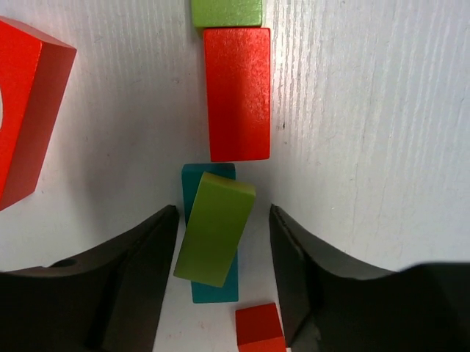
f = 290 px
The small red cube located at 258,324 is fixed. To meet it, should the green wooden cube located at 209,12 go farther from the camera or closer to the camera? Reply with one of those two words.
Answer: farther
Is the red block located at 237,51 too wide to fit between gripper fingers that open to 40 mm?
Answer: no
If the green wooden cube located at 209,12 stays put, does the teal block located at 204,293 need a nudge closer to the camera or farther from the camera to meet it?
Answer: closer
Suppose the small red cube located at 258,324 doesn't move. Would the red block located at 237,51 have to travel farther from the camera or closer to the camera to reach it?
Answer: farther
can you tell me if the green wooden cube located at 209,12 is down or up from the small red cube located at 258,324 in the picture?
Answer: up
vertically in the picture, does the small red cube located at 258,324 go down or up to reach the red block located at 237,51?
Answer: up
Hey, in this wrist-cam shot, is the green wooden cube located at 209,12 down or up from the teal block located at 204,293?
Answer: up
